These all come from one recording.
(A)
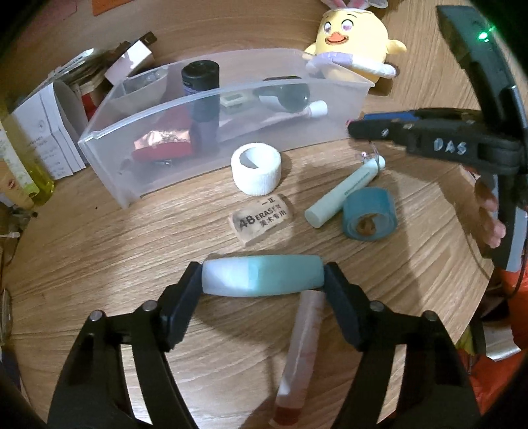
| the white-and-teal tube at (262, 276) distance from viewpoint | 102 millimetres |
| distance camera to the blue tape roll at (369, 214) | 111 millimetres |
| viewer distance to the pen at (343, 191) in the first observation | 142 millimetres |
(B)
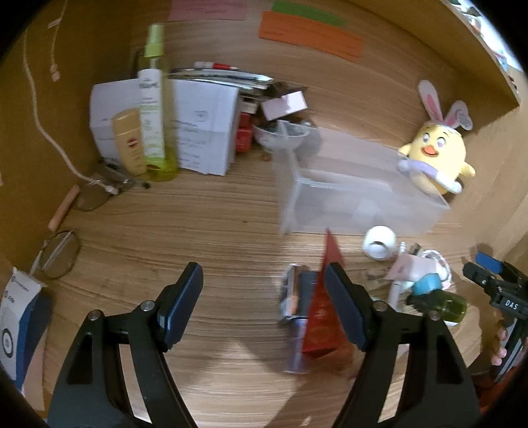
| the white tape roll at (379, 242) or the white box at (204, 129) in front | the white tape roll |
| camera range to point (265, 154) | 346 millimetres |
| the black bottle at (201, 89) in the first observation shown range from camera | 109 millimetres |
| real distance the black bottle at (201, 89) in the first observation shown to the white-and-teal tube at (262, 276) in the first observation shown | 120 millimetres |
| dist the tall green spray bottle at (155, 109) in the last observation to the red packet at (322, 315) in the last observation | 264 millimetres |
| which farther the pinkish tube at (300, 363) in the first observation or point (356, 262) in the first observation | point (356, 262) in the first observation |
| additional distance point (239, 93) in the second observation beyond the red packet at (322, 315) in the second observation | 105 millimetres |
